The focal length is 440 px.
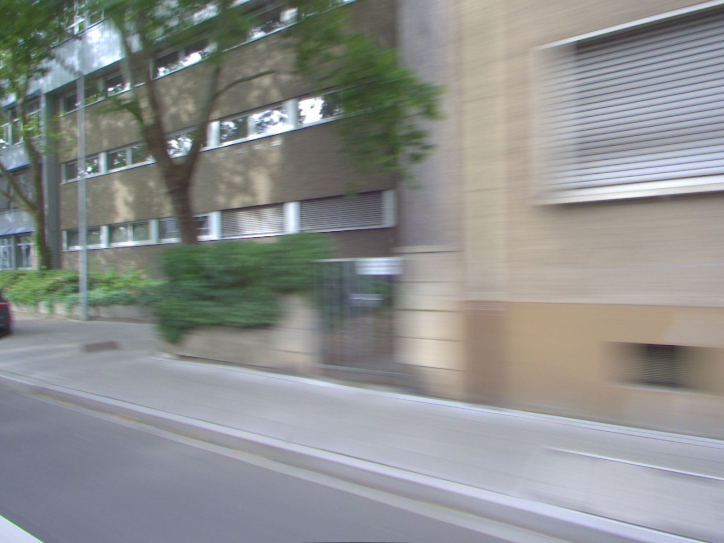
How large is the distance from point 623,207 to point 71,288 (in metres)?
17.6

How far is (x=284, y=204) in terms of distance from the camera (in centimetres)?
1724

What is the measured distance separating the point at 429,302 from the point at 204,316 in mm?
3624

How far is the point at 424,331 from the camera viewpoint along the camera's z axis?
501cm

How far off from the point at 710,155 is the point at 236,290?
566 centimetres

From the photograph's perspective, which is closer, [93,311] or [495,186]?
[495,186]

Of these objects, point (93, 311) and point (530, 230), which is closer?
point (530, 230)

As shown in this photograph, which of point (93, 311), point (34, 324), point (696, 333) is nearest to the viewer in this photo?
point (696, 333)

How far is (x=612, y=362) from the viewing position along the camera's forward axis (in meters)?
4.07

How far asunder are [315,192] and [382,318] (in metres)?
6.91

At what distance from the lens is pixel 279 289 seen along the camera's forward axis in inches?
237

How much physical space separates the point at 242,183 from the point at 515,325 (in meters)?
15.7

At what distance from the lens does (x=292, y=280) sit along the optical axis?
5.76 metres

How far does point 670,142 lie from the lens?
155 inches

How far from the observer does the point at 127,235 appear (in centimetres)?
2305

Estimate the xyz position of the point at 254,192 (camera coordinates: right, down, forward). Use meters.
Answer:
(-4.37, -3.07, 17.93)

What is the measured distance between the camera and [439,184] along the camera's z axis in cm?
1745

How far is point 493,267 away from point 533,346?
0.85 meters

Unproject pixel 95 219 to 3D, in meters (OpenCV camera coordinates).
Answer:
(-14.59, -2.73, 24.10)

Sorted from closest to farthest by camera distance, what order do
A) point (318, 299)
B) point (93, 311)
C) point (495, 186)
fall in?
point (495, 186), point (318, 299), point (93, 311)

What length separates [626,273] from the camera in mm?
4013

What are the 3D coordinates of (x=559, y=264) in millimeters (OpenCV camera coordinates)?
(1891, -66, 4299)

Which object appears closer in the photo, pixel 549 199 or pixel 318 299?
pixel 549 199
